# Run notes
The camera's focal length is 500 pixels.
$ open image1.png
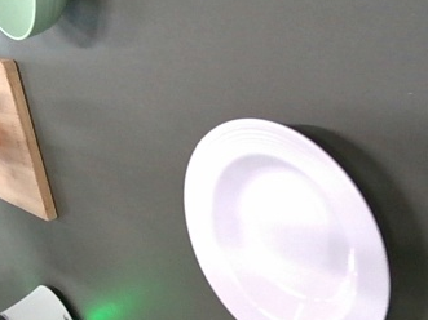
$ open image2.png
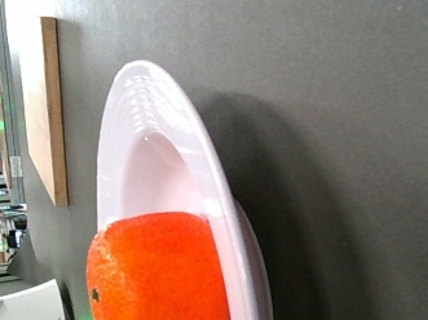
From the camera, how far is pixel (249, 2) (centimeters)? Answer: 20
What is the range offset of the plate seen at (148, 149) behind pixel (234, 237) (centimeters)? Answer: 12
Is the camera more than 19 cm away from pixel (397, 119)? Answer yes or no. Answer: No.
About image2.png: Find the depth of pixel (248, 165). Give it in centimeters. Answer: 21
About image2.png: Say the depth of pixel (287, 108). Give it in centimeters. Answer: 18
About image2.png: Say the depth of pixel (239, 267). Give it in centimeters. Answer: 14
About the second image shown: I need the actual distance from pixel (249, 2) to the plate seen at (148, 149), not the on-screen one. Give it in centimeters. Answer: 9
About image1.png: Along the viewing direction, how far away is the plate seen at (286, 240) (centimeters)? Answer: 43
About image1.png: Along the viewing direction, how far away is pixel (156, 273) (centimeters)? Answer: 64
